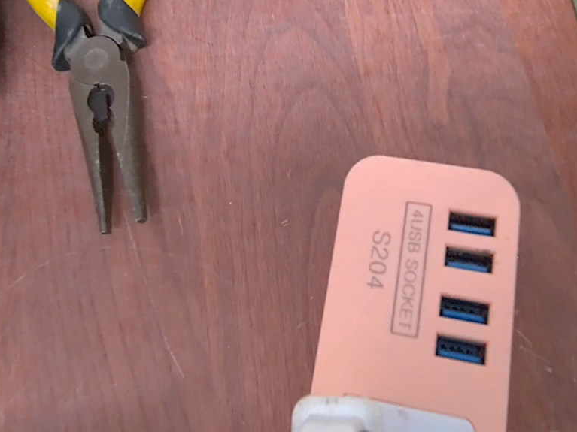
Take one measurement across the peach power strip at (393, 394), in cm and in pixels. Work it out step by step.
Actual span ≈ 5.1 cm
Opposite edges: (311, 389), (507, 402)
Span in pixels = sqrt((507 - 311)^2 + (402 - 389)^2) = 196 px
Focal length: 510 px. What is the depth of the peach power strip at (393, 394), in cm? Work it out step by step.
Depth = focal length * actual span / span in pixels = 510 * 5.1 / 196 = 13.3 cm
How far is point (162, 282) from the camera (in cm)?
18.1
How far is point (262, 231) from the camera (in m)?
0.182
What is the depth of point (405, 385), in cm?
13.2
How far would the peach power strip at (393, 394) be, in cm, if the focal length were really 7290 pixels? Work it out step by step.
Depth = focal length * actual span / span in pixels = 7290 * 5.1 / 196 = 189.7 cm
